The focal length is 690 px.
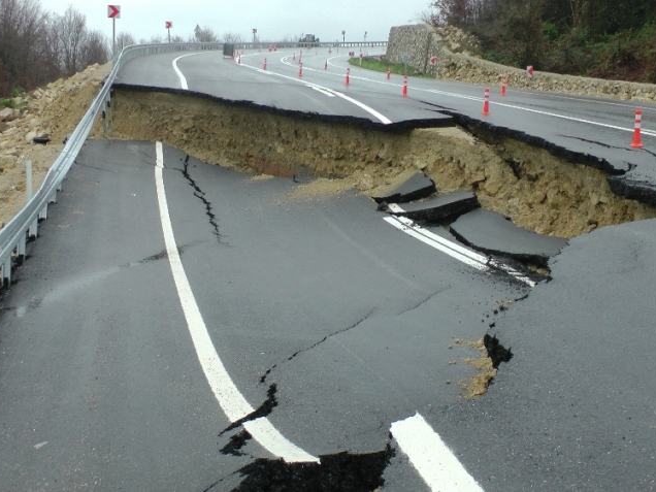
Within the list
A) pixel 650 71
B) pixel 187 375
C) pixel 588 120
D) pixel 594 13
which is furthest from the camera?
pixel 594 13

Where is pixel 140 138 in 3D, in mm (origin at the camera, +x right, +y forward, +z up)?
(-4312, 15788, 2471)

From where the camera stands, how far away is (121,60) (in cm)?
2375

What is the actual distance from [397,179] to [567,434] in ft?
23.3

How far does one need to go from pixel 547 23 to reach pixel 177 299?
30.6 m

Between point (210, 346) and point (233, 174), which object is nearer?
point (210, 346)

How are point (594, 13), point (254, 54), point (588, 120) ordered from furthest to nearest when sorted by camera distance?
point (254, 54), point (594, 13), point (588, 120)

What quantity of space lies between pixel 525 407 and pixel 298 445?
1.34 meters

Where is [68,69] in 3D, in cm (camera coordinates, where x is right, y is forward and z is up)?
(-2211, 5811, 1504)

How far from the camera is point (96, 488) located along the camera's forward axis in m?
3.74

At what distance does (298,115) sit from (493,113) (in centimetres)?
371

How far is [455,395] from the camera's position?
4.41 meters

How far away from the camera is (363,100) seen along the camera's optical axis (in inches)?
617

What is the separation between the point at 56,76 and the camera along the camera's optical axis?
47604 millimetres

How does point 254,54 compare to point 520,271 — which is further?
point 254,54

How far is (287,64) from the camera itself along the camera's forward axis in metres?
41.0

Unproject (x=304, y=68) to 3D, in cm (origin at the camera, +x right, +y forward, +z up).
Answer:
(-123, 3661, 936)

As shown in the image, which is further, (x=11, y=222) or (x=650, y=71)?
(x=650, y=71)

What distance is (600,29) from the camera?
30.0 metres

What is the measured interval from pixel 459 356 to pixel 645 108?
15002mm

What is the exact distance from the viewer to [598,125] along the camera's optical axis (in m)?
12.9

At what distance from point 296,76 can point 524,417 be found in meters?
24.3

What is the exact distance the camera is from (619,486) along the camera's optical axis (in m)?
3.38
